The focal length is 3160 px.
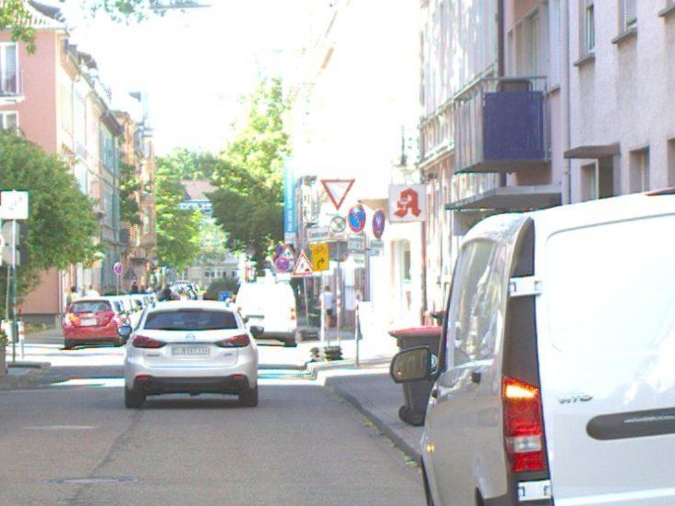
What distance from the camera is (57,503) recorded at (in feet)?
74.5

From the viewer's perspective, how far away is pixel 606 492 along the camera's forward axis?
12.0 meters

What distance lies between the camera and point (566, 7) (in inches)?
1831

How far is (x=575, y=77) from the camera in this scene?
149ft

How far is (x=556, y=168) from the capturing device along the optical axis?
47712 mm

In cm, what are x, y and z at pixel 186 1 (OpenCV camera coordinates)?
(-314, -519, 6580)

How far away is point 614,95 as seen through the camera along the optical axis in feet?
132

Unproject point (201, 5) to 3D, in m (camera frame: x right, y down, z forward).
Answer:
(-2.78, -5.03, 64.77)

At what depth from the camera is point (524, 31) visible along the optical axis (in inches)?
2124

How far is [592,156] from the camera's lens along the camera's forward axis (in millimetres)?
41830

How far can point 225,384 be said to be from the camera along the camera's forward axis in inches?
1657

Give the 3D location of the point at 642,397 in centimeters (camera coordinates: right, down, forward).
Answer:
(115, 54, 1200)
